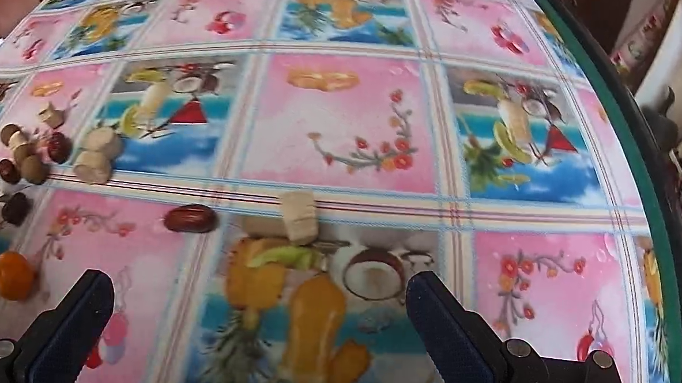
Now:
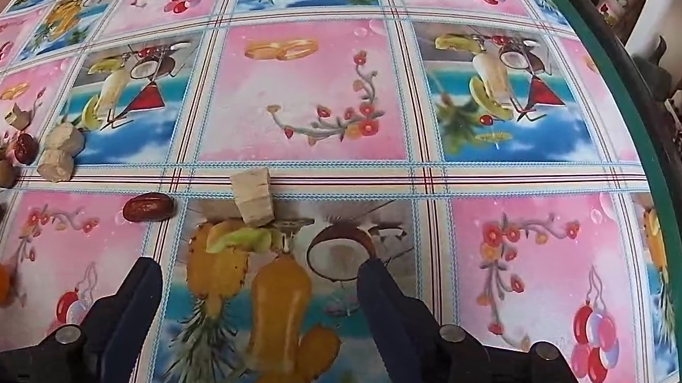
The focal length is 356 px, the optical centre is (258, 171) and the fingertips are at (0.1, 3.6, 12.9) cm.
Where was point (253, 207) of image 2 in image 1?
[299, 227]
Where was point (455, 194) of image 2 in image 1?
[478, 228]
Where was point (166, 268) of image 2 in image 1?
[204, 278]
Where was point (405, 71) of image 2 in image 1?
[437, 111]
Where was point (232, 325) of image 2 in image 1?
[268, 336]
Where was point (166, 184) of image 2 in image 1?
[207, 197]
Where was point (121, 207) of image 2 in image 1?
[162, 215]
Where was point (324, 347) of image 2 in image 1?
[354, 361]
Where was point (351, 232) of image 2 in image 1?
[385, 256]
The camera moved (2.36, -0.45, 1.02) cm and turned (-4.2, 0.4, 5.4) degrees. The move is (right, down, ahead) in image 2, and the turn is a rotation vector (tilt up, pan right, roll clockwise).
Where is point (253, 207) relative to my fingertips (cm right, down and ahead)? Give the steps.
Match in image 1: (299, 227)
Lens distortion: small
Without the rotation = (299, 227) rotated by (4.2, -0.4, -5.4) degrees = (300, 197)
Parallax in x = 300 - 253 = 47 px
Pixels from centre = 300 - 258 = 42 px
Depth = (focal length * move right - pixels from centre * move ahead) / parallax = (356 * 2.36 - 42 * 1.02) / 47 = (840.16 - 42.84) / 47 = 797.32 / 47 = 17.0 cm
Right of the camera = (x - centre x) * depth / focal length = (253 - 258) * 17.0 / 356 = -0.2 cm
Down from the camera = (y - centre y) * depth / focal length = (207 - 171) * 17.0 / 356 = 1.7 cm
From the fingertips = (right, down, depth) - fingertips = (-0.2, 1.7, 17.0) - (0.1, 3.6, 12.9) = (-0.3, -1.9, 4.1) cm
Is that point where the fingertips would close? no
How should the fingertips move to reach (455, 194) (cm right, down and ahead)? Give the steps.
Match in image 1: (478, 228)
Lens distortion: too large to triangulate
Depth by eye ~ 16.8 cm
Right of the camera ~ 10.5 cm
Down from the camera ~ 1.3 cm
From the fingertips = (right, down, depth) - fingertips = (10.5, 1.3, 16.8) - (0.1, 3.6, 12.9) = (10.4, -2.3, 3.9) cm
Is that point where the fingertips would close? no
